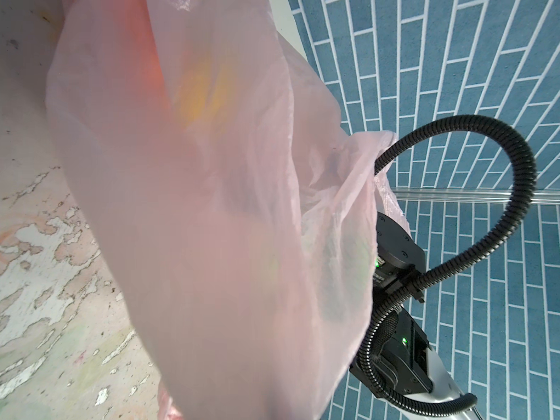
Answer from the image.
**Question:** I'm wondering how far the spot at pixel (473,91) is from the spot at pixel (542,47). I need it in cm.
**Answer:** 10.7 cm

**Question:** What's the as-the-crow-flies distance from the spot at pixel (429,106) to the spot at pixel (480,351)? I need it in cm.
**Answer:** 66.2 cm

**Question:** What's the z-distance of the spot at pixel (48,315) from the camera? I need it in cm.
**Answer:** 16.4 cm

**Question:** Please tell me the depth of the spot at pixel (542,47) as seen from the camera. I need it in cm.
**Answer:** 42.2 cm

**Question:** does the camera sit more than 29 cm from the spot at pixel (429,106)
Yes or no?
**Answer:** yes

